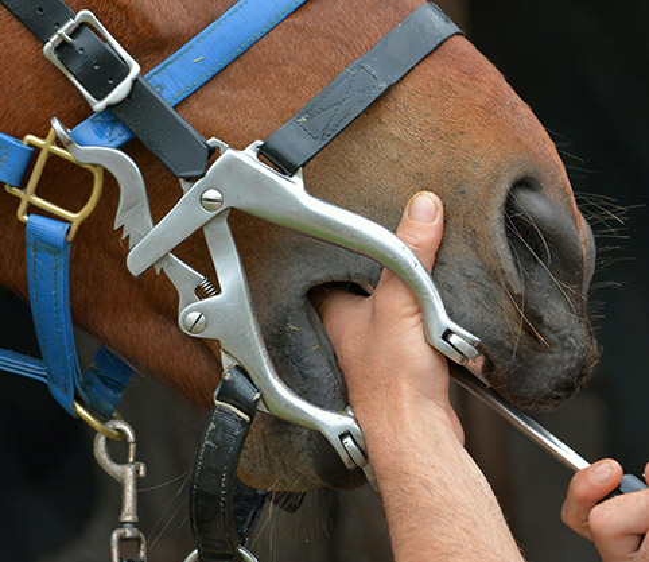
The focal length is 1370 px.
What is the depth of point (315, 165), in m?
0.62
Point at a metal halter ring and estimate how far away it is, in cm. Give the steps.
Position in the image: (97, 423)
Edges: (73, 406), (123, 440)
Size in pixels = √((123 − 73)² + (440 − 406)²) = 60 px
Real size ≈ 3.0 cm
Distance from the camera = focal length × real size / size in pixels = 1370 × 3.0 / 60 = 68.5 cm
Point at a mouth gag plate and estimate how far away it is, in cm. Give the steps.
Position in the image: (234, 291)
Edges: (53, 126), (469, 364)
Size in pixels = √((469 − 53)² + (364 − 126)²) = 479 px
Real size ≈ 21.4 cm
Distance from the camera = focal length × real size / size in pixels = 1370 × 21.4 / 479 = 61.2 cm
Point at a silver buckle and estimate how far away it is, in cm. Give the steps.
Position in the image: (111, 42)
Edges: (63, 24), (124, 97)
Size in pixels = √((124 − 63)² + (97 − 24)²) = 95 px
Real size ≈ 4.3 cm
Distance from the camera = focal length × real size / size in pixels = 1370 × 4.3 / 95 = 62.0 cm
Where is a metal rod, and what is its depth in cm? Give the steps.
Position in the image: (521, 421)
Edges: (451, 369), (583, 468)
Size in pixels = √((583 − 451)² + (468 − 369)²) = 165 px
Real size ≈ 7.6 cm
Distance from the camera = focal length × real size / size in pixels = 1370 × 7.6 / 165 = 63.1 cm
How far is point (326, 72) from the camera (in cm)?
62.7
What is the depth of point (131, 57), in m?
0.62
